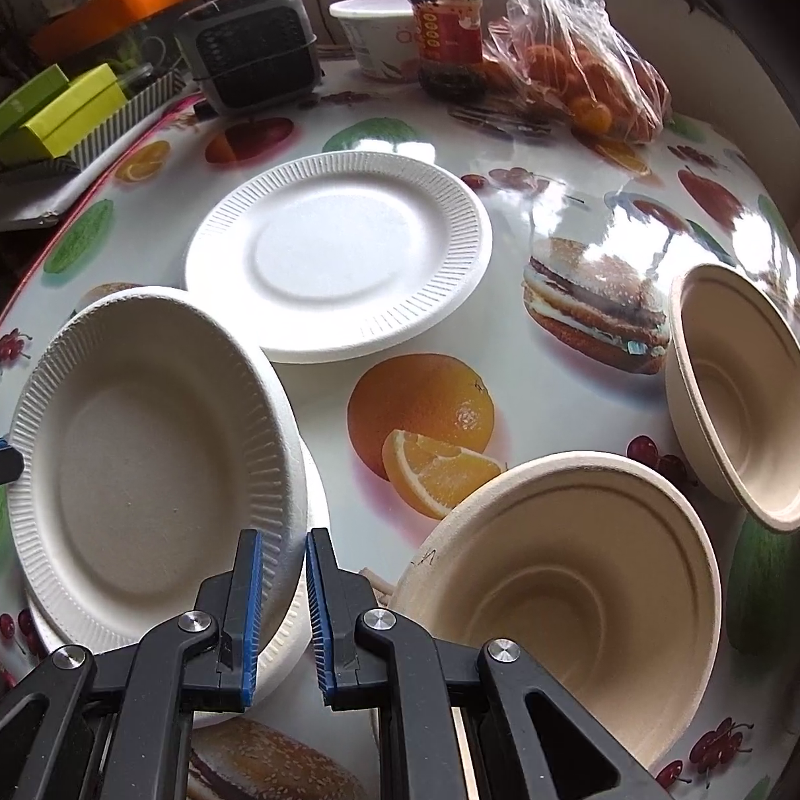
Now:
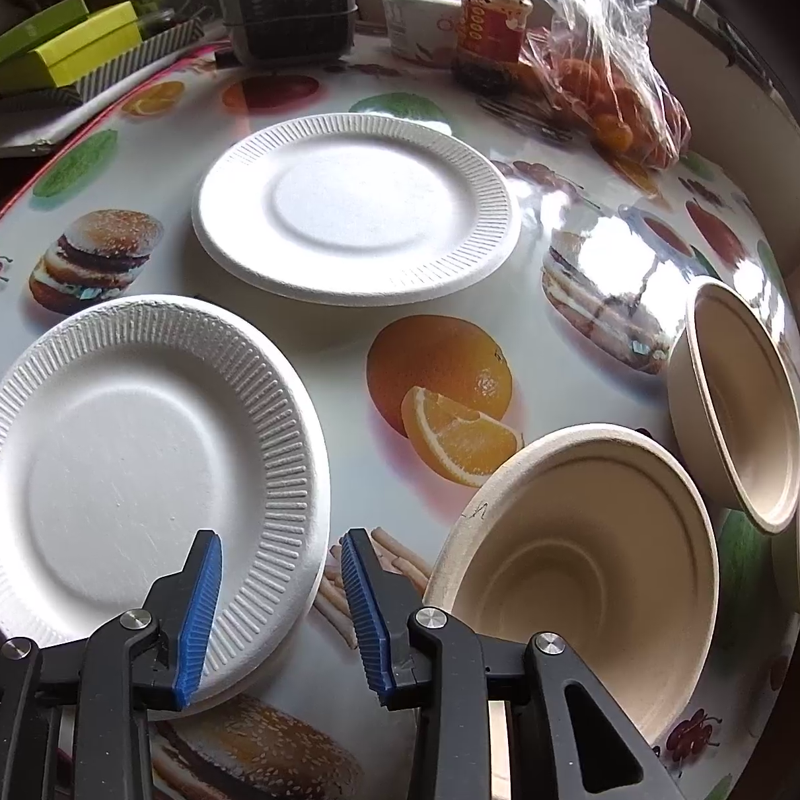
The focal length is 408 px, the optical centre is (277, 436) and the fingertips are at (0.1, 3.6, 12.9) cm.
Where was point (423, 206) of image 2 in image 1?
[395, 241]
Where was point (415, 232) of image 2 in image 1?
[388, 272]
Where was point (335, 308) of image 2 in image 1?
[315, 366]
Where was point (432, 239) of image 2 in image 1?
[404, 276]
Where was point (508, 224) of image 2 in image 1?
[479, 246]
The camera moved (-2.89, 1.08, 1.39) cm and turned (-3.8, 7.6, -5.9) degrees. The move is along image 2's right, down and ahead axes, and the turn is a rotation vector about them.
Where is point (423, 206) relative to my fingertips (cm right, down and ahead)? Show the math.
In image 1: (395, 241)
Lens distortion: too large to triangulate
Estimated depth ≈ 18.5 cm
Right of the camera ≈ 7.9 cm
Down from the camera ≈ -12.5 cm
From the fingertips = (right, down, depth) - fingertips = (7.9, -12.5, 18.5) - (0.1, 3.6, 12.9) = (7.8, -16.1, 5.6) cm
Would closing now pinch that exact spot? no
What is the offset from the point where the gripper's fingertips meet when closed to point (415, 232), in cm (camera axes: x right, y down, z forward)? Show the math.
In image 1: (388, 272)
Lens distortion: too large to triangulate
Estimated depth ≈ 17.9 cm
Right of the camera ≈ 7.0 cm
Down from the camera ≈ -10.3 cm
From the fingertips = (right, down, depth) - fingertips = (7.0, -10.3, 17.9) - (0.1, 3.6, 12.9) = (6.9, -13.9, 5.0) cm
Would closing now pinch that exact spot? no
